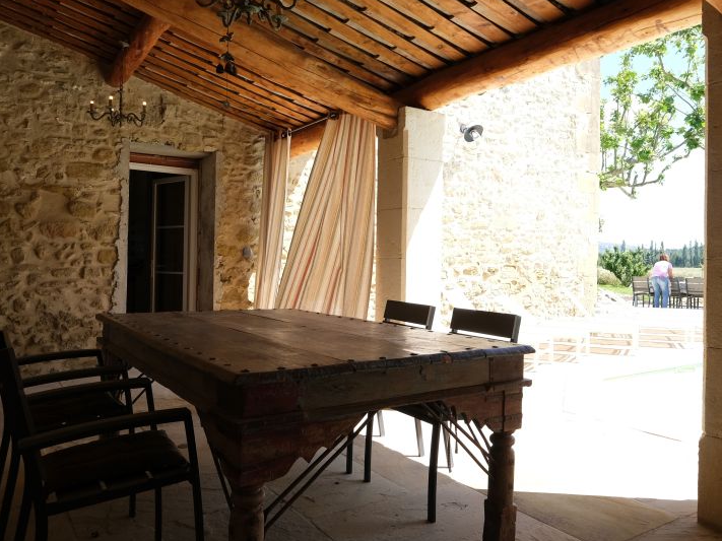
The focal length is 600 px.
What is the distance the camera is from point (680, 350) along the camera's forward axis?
7529mm

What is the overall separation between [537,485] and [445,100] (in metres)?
2.61

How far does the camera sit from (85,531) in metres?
2.44

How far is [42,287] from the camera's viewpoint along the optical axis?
5.34 meters

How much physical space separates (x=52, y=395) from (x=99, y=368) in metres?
0.19

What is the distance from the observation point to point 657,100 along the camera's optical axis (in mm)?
12190

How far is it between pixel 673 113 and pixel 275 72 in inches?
423

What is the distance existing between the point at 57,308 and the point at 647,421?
491 cm

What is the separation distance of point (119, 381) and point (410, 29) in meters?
2.70

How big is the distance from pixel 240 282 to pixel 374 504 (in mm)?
4016

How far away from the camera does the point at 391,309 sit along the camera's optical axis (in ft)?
11.1

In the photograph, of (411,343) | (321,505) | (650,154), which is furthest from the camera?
(650,154)

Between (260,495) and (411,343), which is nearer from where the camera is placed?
(260,495)

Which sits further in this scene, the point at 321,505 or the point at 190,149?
the point at 190,149

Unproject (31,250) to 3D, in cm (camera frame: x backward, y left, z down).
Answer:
(-529, 288, -18)

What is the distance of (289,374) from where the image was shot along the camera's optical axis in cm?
169

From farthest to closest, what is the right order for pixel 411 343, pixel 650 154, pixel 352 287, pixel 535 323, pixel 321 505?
pixel 650 154
pixel 535 323
pixel 352 287
pixel 321 505
pixel 411 343

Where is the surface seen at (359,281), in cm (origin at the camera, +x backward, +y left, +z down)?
(-488, 1, 9)

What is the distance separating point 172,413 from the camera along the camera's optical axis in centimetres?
189

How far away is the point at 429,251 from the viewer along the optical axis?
4544 mm

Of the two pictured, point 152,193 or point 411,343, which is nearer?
point 411,343

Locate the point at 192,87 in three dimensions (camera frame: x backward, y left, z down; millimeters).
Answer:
(-5737, 1616, -1759)

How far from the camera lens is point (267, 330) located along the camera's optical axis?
2624 millimetres
